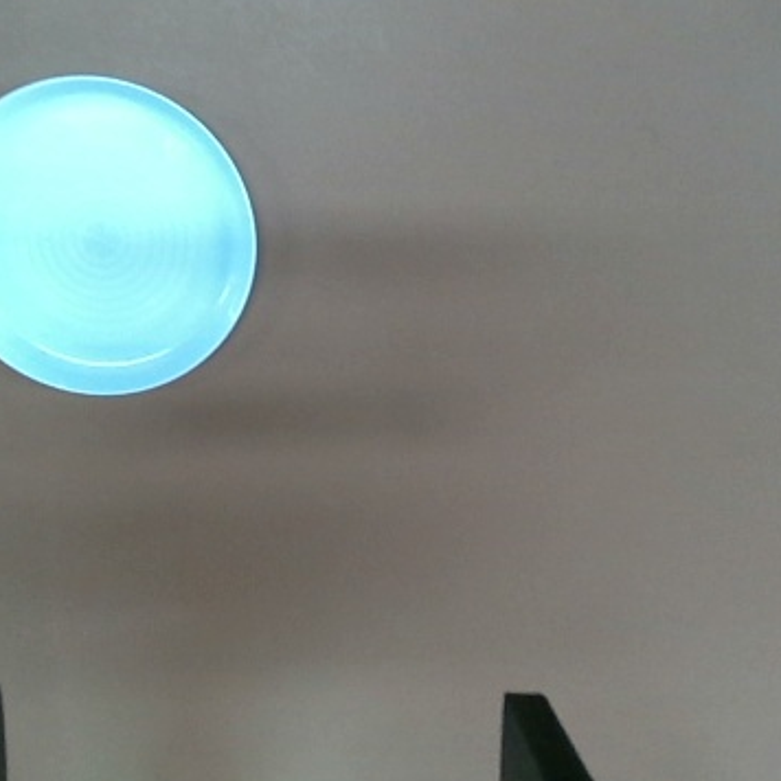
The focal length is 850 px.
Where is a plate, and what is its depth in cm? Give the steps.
Location: (95, 242)
Edges: (94, 77), (94, 393)
Size in pixels = 393 - 77 = 316 px
Actual size: about 18.6 cm
Distance from the camera = focal length * actual size / size in pixels = 850 * 18.6 / 316 = 50.0 cm
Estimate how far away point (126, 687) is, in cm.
62.2
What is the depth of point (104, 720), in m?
0.63
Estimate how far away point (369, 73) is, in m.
0.49
